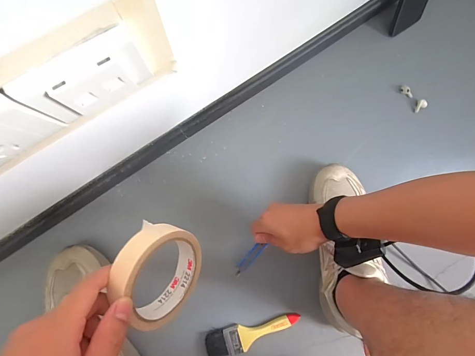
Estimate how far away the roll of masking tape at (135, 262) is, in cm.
30.6
